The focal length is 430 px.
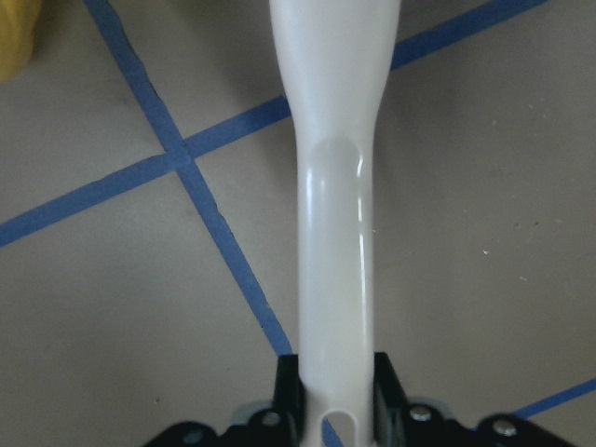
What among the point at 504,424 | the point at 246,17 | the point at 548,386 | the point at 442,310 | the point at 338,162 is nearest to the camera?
the point at 504,424

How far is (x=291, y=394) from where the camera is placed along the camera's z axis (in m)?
0.129

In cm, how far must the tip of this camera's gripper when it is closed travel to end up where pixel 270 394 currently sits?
10.3

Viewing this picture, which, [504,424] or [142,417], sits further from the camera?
[142,417]

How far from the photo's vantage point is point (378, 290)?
0.232m

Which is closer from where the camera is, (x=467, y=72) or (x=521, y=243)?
(x=467, y=72)

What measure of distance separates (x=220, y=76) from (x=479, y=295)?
17.7 cm

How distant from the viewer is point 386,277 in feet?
0.754

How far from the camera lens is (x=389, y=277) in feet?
0.755

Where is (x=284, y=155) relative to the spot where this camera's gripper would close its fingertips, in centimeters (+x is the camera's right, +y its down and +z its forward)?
(-1.9, -9.0, 3.9)

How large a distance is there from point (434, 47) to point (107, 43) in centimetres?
13.8

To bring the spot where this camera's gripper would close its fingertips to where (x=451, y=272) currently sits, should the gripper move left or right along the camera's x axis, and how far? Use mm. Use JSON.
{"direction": "right", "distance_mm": 70}

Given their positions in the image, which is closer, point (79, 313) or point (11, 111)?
point (11, 111)

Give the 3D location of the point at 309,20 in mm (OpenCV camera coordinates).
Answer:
(3, -60, 128)

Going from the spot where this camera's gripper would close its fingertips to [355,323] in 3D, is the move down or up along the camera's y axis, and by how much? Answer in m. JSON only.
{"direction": "up", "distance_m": 0.027}

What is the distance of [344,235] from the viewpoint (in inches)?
5.34

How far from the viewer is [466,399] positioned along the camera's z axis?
268 millimetres

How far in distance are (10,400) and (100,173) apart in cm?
14.3

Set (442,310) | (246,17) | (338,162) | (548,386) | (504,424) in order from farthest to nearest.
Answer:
(548,386)
(442,310)
(246,17)
(338,162)
(504,424)

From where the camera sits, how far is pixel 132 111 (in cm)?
18.6

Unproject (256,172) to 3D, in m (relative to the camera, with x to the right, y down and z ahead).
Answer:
(-0.020, -0.024, 0.202)

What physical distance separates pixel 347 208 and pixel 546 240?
0.152 m

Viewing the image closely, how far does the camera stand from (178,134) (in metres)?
0.192

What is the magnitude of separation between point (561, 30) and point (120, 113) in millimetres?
198

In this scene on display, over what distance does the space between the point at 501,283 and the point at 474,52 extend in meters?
0.123

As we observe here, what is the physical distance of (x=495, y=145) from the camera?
8.22 inches

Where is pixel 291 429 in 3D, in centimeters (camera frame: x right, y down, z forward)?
(-0.2, 5.4, 11.3)
